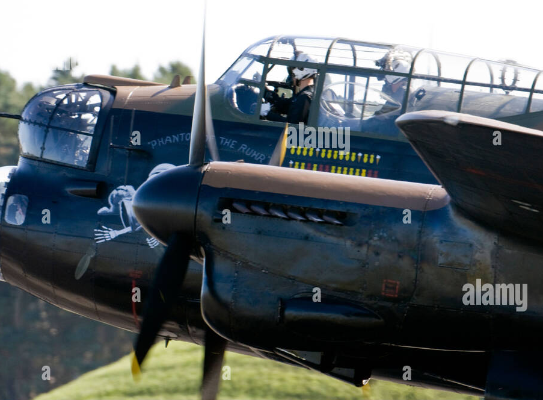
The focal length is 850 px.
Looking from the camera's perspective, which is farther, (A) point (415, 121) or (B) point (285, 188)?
(B) point (285, 188)

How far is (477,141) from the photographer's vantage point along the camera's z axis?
713 centimetres

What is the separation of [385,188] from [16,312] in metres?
56.2

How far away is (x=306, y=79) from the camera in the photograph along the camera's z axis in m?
11.6

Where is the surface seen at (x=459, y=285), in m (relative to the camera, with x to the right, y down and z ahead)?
(1.96, 0.89, 8.84)

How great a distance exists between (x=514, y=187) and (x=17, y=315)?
57738 mm

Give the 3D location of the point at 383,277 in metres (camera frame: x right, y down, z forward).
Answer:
(1.18, 0.81, 8.93)

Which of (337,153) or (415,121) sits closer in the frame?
(415,121)

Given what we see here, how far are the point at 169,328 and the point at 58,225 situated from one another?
2.01m

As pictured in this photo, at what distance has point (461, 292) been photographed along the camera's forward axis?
8.86 metres

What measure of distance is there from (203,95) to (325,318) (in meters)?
2.95

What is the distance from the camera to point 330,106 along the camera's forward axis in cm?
1134

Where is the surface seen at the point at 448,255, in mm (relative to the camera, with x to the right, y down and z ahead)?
(1847, 574, 8825)

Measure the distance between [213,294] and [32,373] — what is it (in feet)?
185

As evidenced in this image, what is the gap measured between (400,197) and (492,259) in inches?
45.6

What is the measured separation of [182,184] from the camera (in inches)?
367

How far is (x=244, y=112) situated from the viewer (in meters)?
11.6

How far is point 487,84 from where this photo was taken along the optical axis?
36.0 feet

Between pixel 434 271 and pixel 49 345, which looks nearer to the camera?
pixel 434 271

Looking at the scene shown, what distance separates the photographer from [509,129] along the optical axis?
679 centimetres

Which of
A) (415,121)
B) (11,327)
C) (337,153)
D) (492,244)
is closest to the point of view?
(415,121)

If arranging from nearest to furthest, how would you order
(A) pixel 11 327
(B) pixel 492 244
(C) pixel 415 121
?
(C) pixel 415 121 → (B) pixel 492 244 → (A) pixel 11 327

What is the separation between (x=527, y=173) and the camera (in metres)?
7.50
